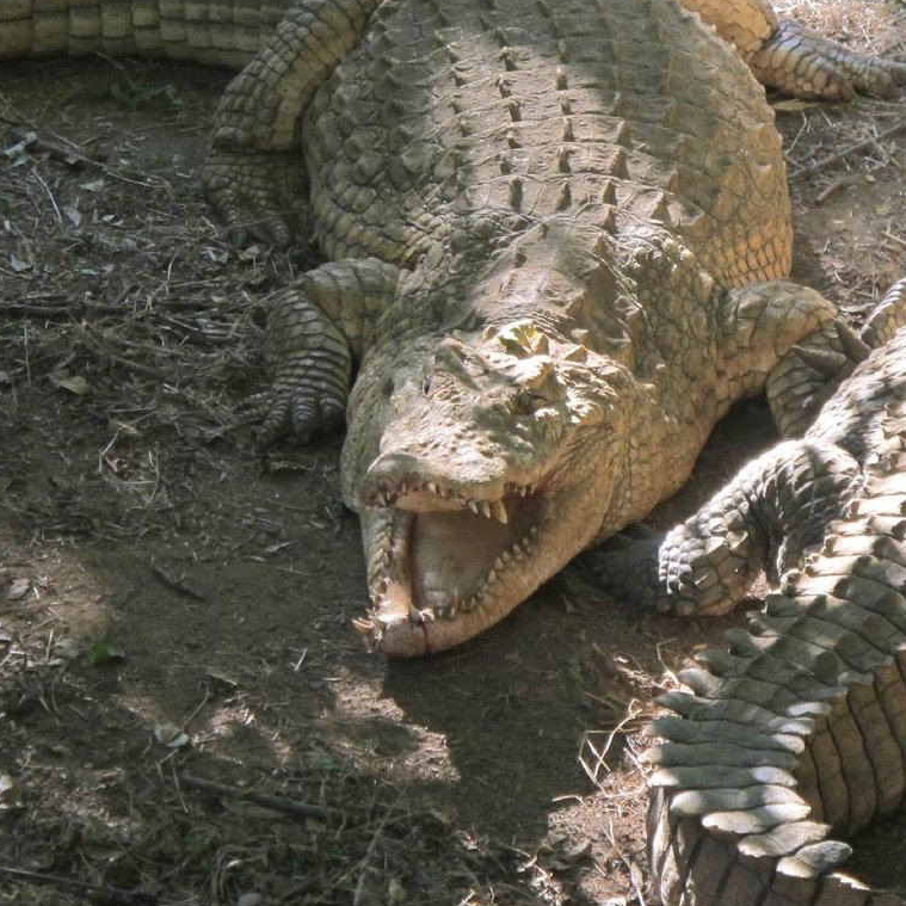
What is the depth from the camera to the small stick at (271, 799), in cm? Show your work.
Opposite edges: (178, 782), (345, 820)
True size parallel to the image plane ≈ 31.0 cm
Apparent size = √((345 − 178)² + (820 − 782)²) = 171 px
Focal length ≈ 1710 px
Depth = focal length × true size / apparent size = 1710 × 31.0 / 171 = 310.0 cm
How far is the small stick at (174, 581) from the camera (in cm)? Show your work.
Opposite edges: (149, 564), (203, 602)
True size parallel to the image plane ≈ 13.9 cm
Apparent size = √((203 − 149)² + (602 − 564)²) = 66 px
Depth = focal length × true size / apparent size = 1710 × 13.9 / 66 = 360.1 cm
